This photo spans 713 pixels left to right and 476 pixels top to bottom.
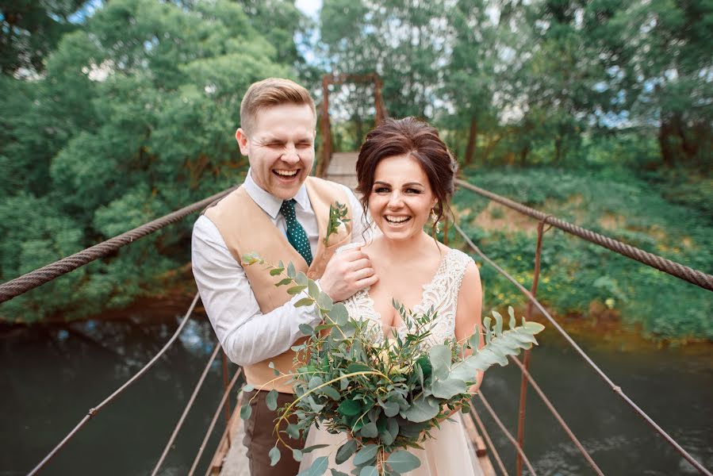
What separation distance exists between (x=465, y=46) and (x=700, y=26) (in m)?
4.15

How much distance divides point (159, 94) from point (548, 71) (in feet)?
24.3

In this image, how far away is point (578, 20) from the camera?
9586 mm

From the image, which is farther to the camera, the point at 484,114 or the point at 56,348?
the point at 484,114

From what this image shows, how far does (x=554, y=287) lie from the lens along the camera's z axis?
24.0 ft

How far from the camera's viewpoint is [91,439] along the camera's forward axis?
19.1ft

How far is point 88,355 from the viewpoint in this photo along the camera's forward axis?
24.2 ft

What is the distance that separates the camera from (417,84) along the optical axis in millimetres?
10531

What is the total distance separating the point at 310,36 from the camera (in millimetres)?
10070

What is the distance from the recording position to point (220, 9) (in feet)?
25.4

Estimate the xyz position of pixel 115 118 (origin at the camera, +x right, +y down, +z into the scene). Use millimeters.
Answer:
(-3470, -1718, 6609)

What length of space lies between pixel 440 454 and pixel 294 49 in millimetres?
9883

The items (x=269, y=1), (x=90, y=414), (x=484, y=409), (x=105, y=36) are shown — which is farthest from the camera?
(x=269, y=1)

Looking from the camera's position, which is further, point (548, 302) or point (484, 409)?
point (548, 302)

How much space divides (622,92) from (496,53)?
2.68m

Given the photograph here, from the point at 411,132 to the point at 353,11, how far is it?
975cm

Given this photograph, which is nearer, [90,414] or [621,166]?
[90,414]

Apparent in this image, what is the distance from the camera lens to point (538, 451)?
5.02 metres

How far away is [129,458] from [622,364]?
640cm

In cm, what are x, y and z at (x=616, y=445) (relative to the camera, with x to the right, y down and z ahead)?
(285, 228, 504)

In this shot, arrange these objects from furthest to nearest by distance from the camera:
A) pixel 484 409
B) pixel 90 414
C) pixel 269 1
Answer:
pixel 269 1 → pixel 484 409 → pixel 90 414

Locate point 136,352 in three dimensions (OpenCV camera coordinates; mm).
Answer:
(-3573, 1864, 7469)

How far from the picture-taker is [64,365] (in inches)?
282
